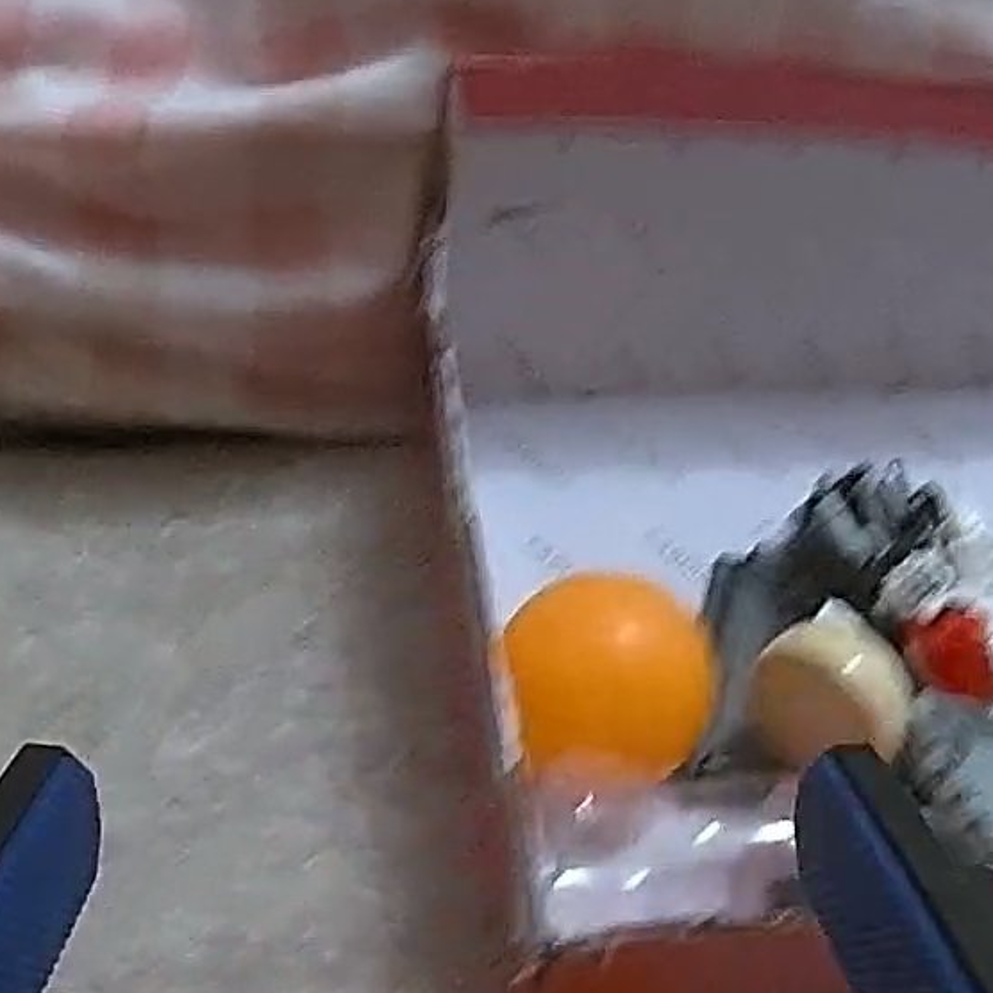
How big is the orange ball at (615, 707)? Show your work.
Actual size ≈ 3.8 cm
Endpoints: (588, 570), (631, 786)
Size in the image = √((631 − 588)² + (786 − 570)²) = 220 px
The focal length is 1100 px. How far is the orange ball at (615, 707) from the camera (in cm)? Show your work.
Distance = focal length × actual size ÷ size in the image = 1100 × 3.8 ÷ 220 = 19.0 cm
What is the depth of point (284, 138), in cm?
21.7
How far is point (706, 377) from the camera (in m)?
0.280
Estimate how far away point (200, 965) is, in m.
0.168
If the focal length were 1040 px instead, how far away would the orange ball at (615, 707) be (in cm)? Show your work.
Distance = focal length × actual size ÷ size in the image = 1040 × 3.8 ÷ 220 = 18.0 cm
